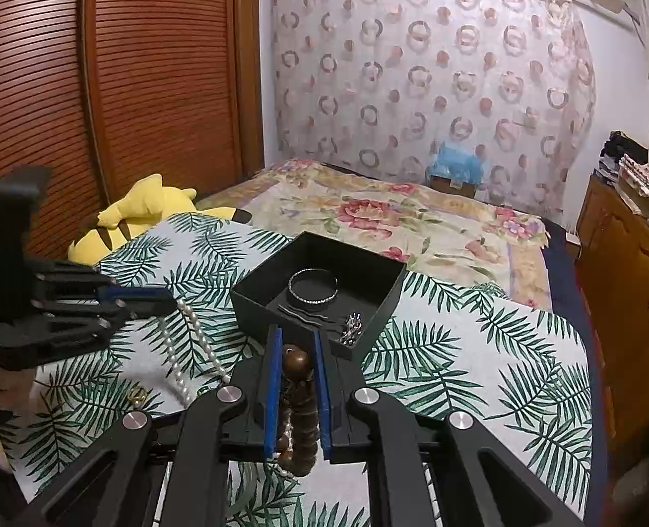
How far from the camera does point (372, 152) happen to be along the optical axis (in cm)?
209.7

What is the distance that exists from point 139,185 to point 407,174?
1.809 meters

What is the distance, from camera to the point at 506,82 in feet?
4.676

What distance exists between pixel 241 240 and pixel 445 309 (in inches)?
12.03

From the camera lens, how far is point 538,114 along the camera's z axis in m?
1.414

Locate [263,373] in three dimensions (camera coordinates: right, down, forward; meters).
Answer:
(-0.019, 0.035, 0.091)

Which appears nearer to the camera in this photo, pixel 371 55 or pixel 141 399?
pixel 141 399

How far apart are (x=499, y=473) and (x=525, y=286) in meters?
0.985

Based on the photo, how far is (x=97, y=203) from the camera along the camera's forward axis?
82.6 centimetres

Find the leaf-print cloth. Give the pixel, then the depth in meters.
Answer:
[472, 363], 0.271 meters

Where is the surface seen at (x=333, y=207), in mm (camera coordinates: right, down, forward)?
(39, -226, 1235)

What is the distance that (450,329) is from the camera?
0.311 metres

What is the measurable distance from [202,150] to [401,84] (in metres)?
1.387

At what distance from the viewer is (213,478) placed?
50mm

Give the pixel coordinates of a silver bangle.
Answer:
(313, 285)

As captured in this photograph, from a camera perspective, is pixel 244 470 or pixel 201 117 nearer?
pixel 244 470

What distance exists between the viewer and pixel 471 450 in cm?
5.7

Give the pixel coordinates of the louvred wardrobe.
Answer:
(50, 74)

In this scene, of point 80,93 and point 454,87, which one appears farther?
point 454,87

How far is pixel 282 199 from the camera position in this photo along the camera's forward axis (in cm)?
125.2
